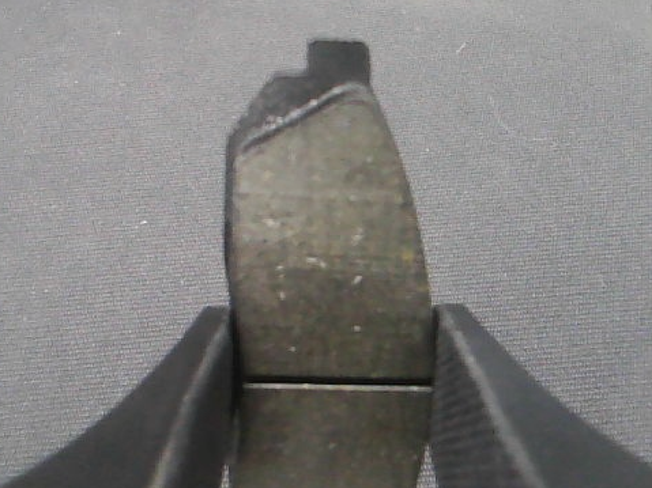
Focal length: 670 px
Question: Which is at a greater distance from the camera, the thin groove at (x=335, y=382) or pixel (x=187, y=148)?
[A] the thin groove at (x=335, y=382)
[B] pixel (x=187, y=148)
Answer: [B]

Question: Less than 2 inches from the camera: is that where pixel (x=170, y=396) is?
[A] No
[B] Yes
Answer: [A]

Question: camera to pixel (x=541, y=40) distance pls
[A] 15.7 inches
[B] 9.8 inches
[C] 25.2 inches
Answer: [A]

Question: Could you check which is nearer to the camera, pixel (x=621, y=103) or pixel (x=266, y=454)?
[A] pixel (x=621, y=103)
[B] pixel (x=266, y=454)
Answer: [B]

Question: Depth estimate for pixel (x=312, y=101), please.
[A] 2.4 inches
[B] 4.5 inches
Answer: [B]

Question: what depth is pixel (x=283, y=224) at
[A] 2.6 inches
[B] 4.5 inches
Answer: [B]

